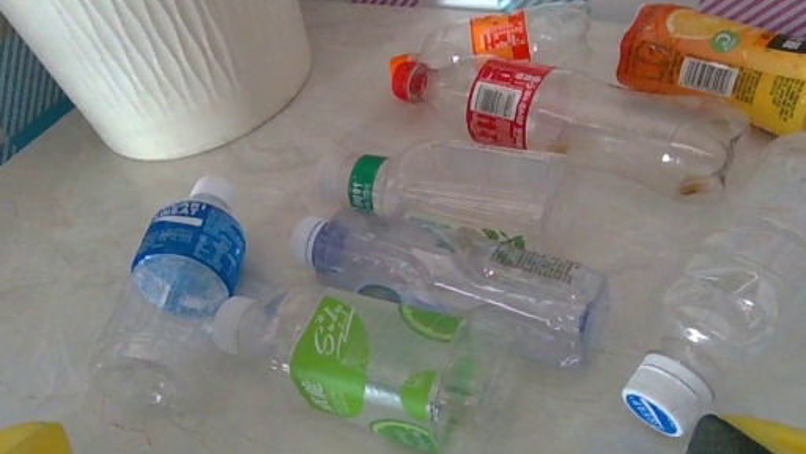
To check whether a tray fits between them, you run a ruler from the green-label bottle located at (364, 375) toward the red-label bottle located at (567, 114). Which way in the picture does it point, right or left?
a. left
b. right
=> b
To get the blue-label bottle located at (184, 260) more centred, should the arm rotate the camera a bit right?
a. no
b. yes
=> a
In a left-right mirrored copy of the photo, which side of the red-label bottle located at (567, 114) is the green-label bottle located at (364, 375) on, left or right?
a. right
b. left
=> a
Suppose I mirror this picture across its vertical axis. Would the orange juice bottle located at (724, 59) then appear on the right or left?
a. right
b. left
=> b
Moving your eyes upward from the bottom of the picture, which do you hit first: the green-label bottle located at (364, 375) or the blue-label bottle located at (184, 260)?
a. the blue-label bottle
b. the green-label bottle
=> b
